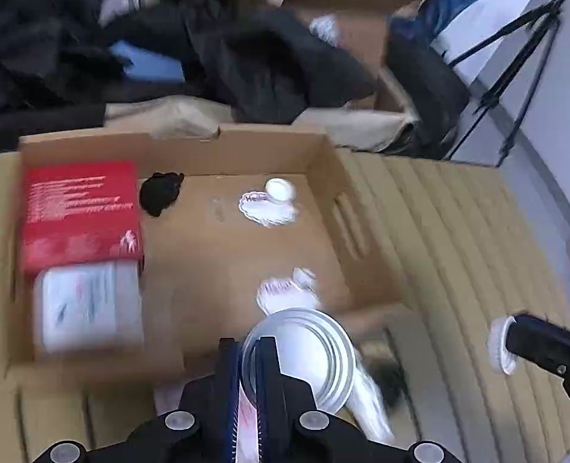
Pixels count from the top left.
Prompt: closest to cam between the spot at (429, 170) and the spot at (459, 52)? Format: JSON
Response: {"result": "spot at (429, 170)"}

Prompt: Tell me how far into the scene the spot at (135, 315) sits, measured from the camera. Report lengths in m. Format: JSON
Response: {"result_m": 0.246}

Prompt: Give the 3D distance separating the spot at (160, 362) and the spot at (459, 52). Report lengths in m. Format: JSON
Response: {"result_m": 1.282}

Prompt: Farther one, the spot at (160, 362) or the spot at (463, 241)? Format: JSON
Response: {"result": "spot at (463, 241)"}

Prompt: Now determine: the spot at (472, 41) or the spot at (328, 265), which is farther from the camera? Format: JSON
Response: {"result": "spot at (472, 41)"}

